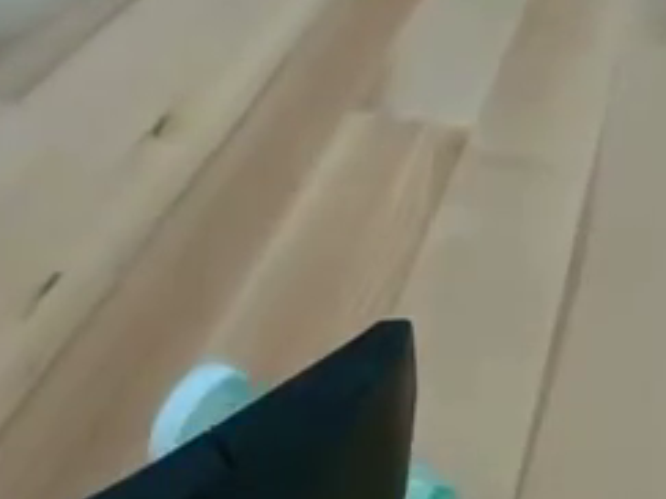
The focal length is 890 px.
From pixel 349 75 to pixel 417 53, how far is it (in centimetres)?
3.0

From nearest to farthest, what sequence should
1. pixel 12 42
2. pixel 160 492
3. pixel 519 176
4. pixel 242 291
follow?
pixel 160 492
pixel 242 291
pixel 519 176
pixel 12 42

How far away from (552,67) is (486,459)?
0.18m

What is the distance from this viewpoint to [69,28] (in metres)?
0.37

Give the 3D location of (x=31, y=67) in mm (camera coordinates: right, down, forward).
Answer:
(-107, -67, 351)

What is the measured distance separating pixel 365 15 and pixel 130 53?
92 millimetres

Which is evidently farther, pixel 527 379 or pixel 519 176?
pixel 519 176

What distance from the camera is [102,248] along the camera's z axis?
0.28 m

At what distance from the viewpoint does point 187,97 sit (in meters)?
0.33

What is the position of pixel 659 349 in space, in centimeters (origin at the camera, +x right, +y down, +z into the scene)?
(8.7, 2.7, 22.7)

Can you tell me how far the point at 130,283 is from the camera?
0.863ft

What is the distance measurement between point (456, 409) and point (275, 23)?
0.671 feet

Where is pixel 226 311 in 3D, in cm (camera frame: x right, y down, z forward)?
(-2.7, 1.6, 25.3)

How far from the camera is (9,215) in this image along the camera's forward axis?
0.29 metres

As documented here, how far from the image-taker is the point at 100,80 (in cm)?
34.2

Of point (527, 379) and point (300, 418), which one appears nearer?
point (300, 418)

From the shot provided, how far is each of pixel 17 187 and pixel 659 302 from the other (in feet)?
0.65

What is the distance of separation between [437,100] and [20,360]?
15.9 cm

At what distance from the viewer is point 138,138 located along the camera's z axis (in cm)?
31.5

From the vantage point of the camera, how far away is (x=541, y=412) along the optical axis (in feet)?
0.71

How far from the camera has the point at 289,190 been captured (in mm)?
288

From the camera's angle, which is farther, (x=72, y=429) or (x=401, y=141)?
(x=401, y=141)

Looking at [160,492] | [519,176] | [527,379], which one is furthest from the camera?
[519,176]
